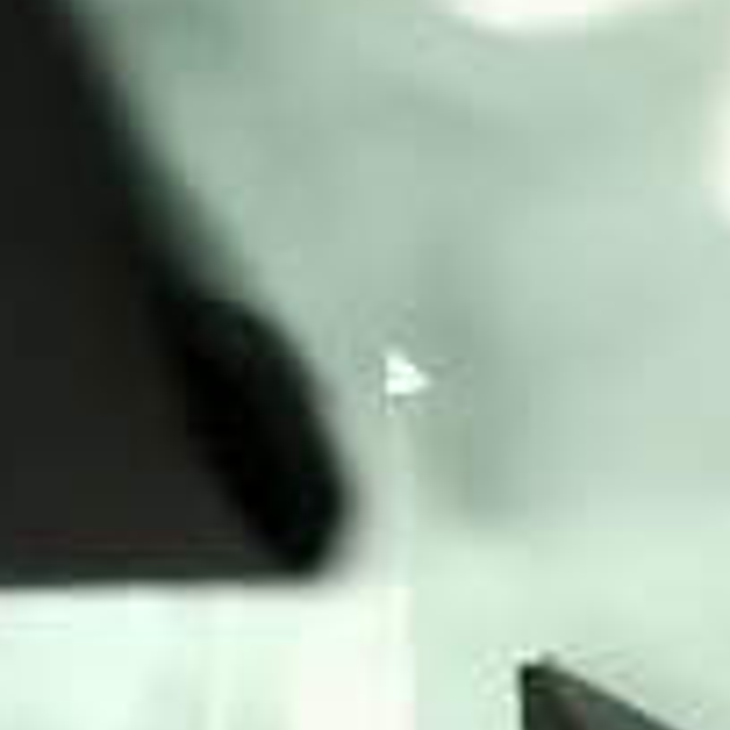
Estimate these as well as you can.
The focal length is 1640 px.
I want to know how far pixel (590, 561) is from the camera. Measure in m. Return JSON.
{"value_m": 0.197}

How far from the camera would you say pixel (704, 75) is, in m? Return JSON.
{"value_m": 0.148}

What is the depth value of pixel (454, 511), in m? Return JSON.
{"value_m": 0.196}

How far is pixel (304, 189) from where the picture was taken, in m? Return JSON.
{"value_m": 0.167}

